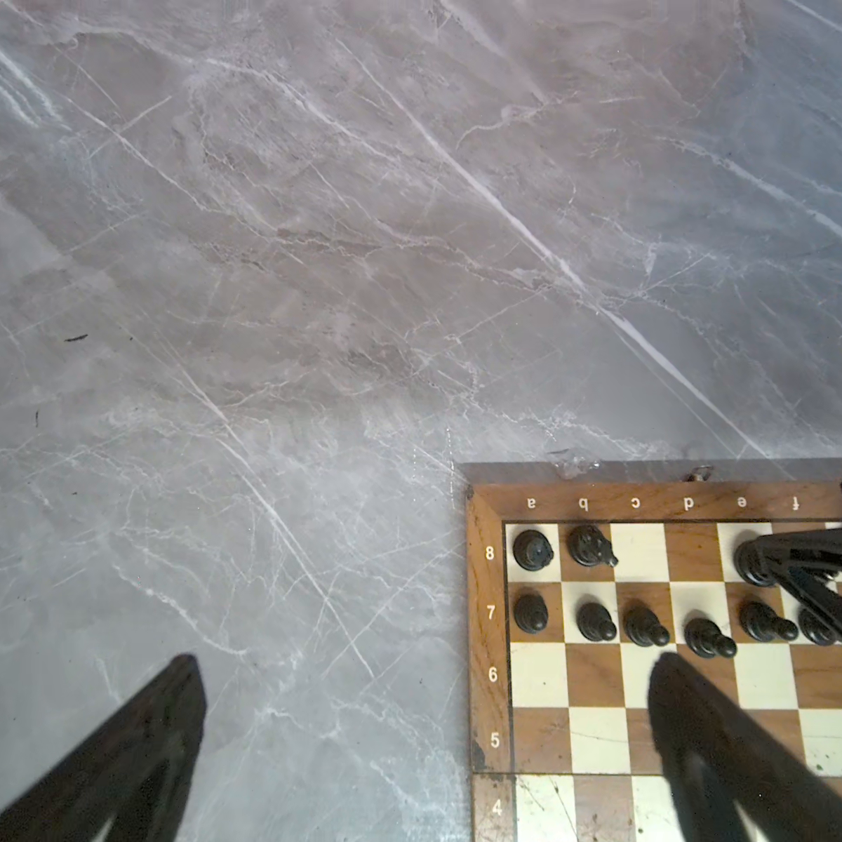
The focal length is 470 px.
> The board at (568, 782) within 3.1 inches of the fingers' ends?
nope
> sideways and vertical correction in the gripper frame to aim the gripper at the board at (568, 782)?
2.5 inches right, then 5.7 inches down
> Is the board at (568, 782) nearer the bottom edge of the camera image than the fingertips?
yep
